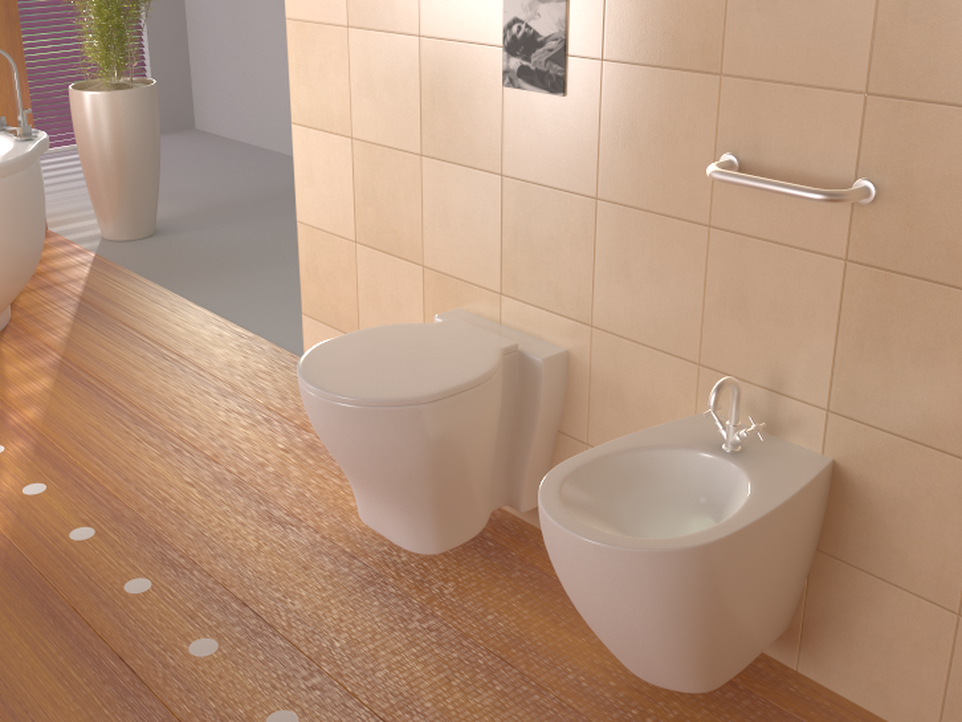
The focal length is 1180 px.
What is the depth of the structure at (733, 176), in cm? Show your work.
Edges: (709, 165), (874, 196)
Actual size: about 27.3 cm
Size in the image = sqrt((874 - 709)^2 + (196 - 165)^2) = 168 px
Distance from the camera = focal length * actual size / size in the image = 1180 * 27.3 / 168 = 191.8 cm
